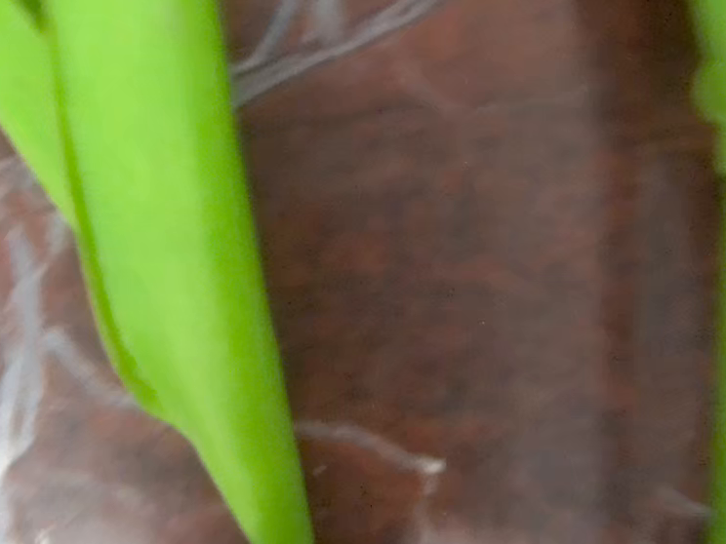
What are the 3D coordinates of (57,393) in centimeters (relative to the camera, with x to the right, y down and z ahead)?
(-4.4, 1.6, 9.1)

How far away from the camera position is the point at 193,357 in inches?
3.11

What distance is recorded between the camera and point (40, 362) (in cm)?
9.0

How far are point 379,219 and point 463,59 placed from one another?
23 mm

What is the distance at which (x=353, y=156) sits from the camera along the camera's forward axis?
0.09 metres

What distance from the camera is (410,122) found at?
88 mm

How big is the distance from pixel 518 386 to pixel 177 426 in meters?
0.05

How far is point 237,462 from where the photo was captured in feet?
0.28

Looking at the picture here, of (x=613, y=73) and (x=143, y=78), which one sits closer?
(x=143, y=78)

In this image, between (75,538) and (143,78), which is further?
(75,538)

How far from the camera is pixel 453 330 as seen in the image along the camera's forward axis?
0.309ft

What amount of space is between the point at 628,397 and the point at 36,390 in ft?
0.28

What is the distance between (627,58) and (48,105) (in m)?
0.07

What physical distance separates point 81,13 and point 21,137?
18mm

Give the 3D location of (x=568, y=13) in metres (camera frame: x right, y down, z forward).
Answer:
(0.026, -0.032, 0.088)

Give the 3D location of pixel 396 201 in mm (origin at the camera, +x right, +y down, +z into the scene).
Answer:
(4, -9, 90)

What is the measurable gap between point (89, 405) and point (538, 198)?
2.68 inches

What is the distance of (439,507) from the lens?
99 mm

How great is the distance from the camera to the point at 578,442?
9.9 cm

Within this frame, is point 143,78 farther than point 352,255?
No

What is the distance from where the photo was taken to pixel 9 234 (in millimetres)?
86
